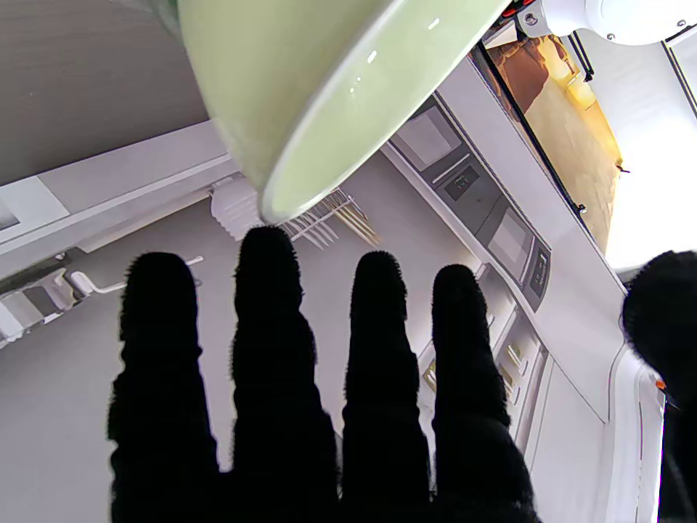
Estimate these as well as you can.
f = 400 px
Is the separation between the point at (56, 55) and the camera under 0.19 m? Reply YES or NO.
NO
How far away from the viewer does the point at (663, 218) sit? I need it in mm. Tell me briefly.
The point at (663, 218) is at a depth of 3682 mm.
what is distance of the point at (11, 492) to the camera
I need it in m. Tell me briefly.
The estimated depth of the point at (11, 492) from the camera is 0.34 m.
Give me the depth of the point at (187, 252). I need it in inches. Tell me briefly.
The range from the camera to the point at (187, 252) is 19 in.
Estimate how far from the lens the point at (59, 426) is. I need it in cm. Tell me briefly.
In camera coordinates, the point at (59, 426) has a depth of 37 cm.
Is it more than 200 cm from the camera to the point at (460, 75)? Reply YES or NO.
NO
